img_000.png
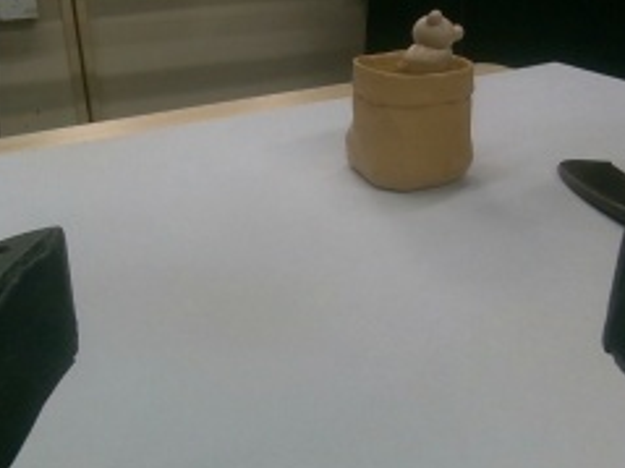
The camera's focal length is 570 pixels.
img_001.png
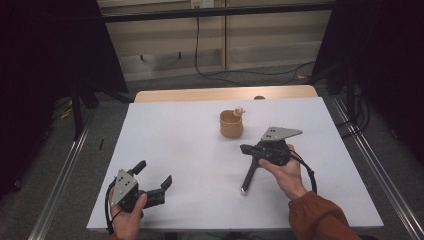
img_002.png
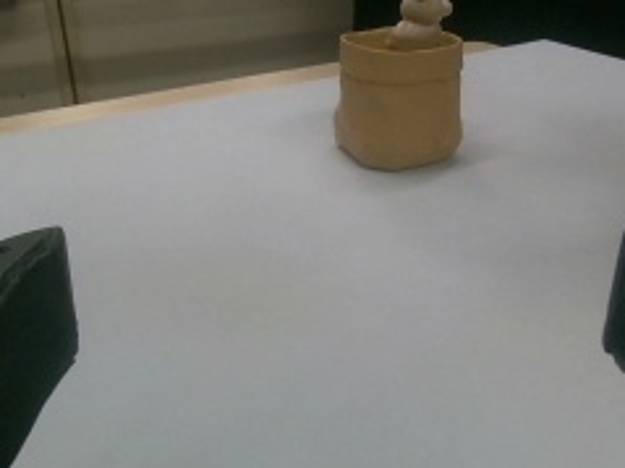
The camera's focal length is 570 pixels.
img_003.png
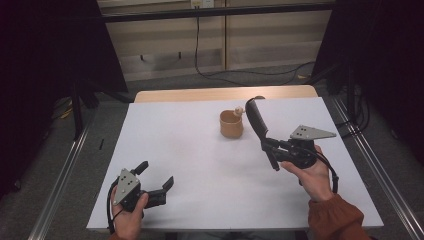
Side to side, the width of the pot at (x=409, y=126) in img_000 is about 7.4 cm.
